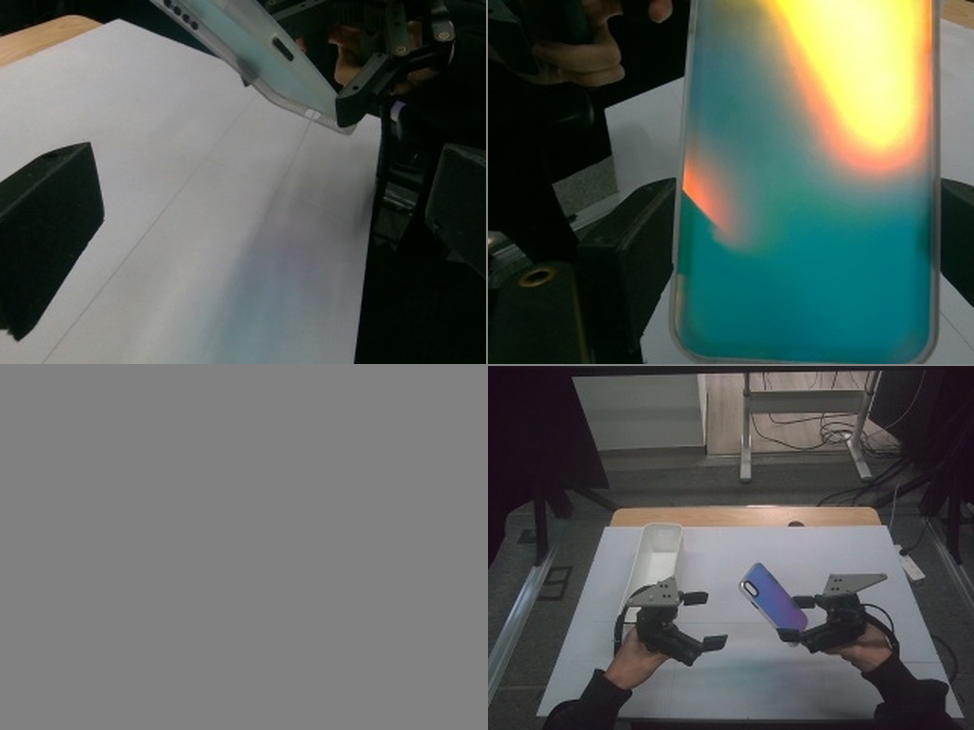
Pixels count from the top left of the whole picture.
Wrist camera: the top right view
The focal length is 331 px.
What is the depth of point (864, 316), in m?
0.079
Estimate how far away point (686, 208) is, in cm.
8.1
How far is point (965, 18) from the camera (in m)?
0.492
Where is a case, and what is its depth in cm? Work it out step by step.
Location: (809, 188)
Endpoints: (683, 179), (937, 182)
Span in pixels = √((937 − 683)² + (182 − 179)²) = 254 px
Real span ≈ 6.3 cm
Distance = focal length × real span ÷ span in pixels = 331 × 6.3 ÷ 254 = 8.2 cm
